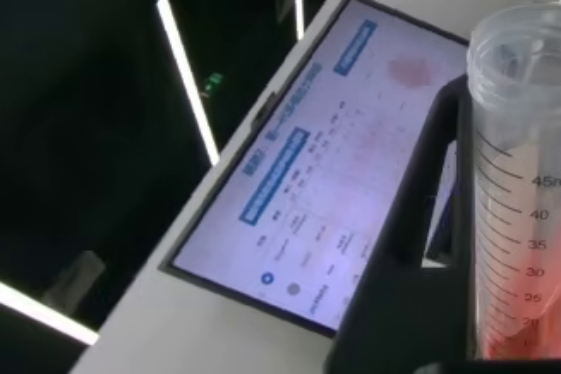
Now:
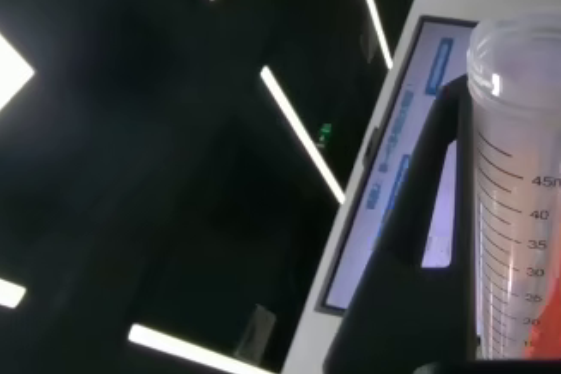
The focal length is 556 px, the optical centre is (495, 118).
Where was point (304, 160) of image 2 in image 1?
[182, 107]
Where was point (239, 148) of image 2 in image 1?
[111, 76]
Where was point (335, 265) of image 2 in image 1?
[193, 226]
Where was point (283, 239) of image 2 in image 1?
[137, 184]
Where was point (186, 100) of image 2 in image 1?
[61, 9]
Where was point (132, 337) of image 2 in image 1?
out of view
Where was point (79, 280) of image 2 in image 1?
out of view
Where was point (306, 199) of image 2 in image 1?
[173, 150]
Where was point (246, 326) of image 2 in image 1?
[66, 270]
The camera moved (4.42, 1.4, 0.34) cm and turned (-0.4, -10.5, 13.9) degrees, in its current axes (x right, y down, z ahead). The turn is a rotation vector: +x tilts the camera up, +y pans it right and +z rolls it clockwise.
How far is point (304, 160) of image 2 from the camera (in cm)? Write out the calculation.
In image 1: (182, 107)
Lens distortion: small
Corrected for the turn = (182, 107) rotated by (0.4, 10.5, -13.9) degrees = (309, 162)
Shift in x = 309 - 304 = 5 px, too small to triangulate
Depth by eye ≈ 564.9 cm
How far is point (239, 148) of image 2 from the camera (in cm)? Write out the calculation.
In image 1: (111, 76)
Lens distortion: small
Corrected for the turn = (111, 76) rotated by (0.4, 10.5, -13.9) degrees = (246, 149)
Shift in x = 246 - 239 = 7 px, too small to triangulate
Depth by eye ≈ 495.9 cm
